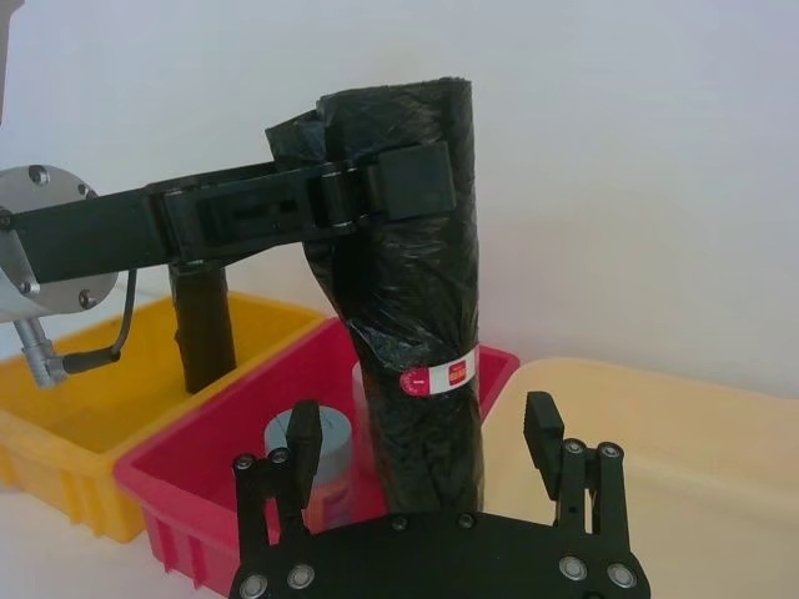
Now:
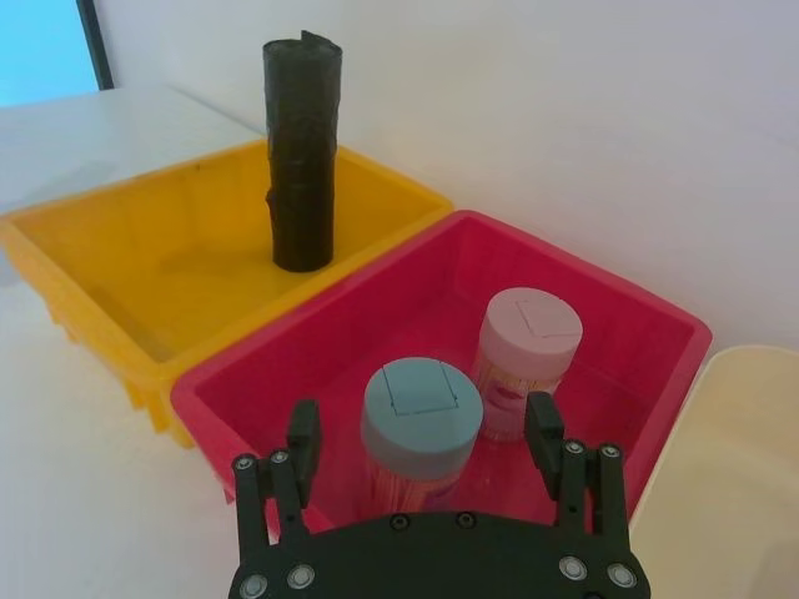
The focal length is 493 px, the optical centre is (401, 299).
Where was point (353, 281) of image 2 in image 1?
[253, 376]
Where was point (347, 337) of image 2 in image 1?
[255, 424]
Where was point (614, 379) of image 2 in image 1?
hidden
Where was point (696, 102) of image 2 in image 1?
hidden
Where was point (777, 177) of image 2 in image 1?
[531, 252]
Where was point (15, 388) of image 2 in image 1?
out of view
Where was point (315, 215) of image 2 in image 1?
[216, 341]
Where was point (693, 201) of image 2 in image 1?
[491, 279]
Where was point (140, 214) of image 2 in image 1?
hidden
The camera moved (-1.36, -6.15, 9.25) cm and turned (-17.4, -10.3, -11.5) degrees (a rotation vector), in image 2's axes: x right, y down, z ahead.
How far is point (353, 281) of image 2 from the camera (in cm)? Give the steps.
In image 1: (253, 376)
Lens distortion: small
Corrected for the turn = (253, 376) rotated by (17.4, 10.3, 11.5) degrees = (348, 204)
Shift in y = 204 - 281 = -77 px
Pixels from centre = 204 - 299 = -95 px
Depth = (focal length · move down - pixels from centre · move ahead) / shift = (493 · (-6.15) - (-95) · 9.25) / (-77) = (-3031.95 - (-878.75)) / (-77) = -2153.2 / (-77) = 28.0 cm
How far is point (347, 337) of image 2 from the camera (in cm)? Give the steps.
In image 1: (255, 424)
Lens distortion: small
Corrected for the turn = (255, 424) rotated by (17.4, 10.3, 11.5) degrees = (344, 250)
Shift in y = 250 - 337 = -87 px
Pixels from centre = 250 - 299 = -49 px
Depth = (focal length · move down - pixels from centre · move ahead) / shift = (493 · (-6.15) - (-49) · 9.25) / (-87) = (-3031.95 - (-453.25)) / (-87) = -2578.7 / (-87) = 29.6 cm
